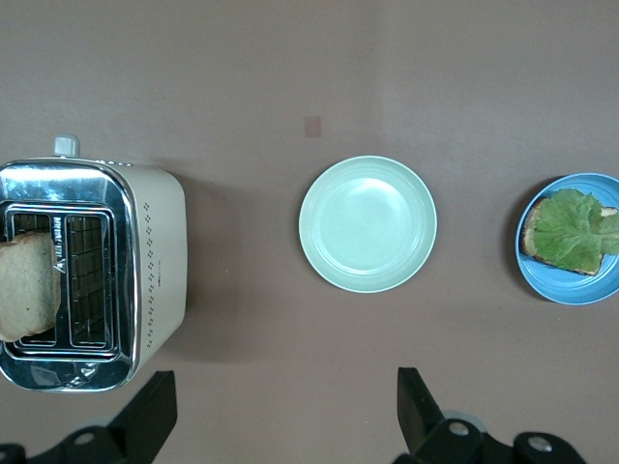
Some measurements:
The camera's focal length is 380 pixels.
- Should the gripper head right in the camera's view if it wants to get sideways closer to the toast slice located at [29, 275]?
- no
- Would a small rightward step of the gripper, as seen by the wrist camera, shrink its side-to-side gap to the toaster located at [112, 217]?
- no
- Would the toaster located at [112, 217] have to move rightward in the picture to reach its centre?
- yes
